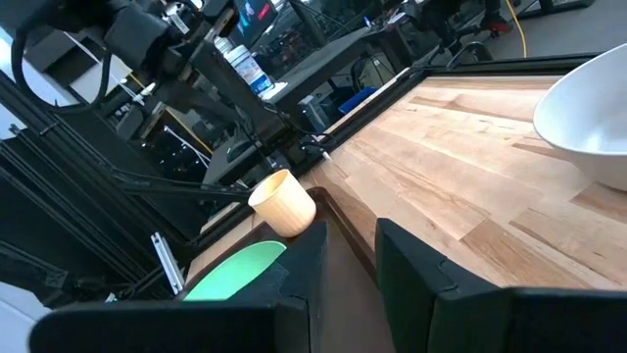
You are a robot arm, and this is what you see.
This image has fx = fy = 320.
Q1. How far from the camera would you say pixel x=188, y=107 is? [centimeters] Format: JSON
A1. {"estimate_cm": 35.3}

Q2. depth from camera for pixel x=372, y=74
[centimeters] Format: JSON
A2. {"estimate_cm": 329.1}

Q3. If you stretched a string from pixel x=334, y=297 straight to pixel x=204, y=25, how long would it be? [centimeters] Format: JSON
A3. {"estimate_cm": 33.4}

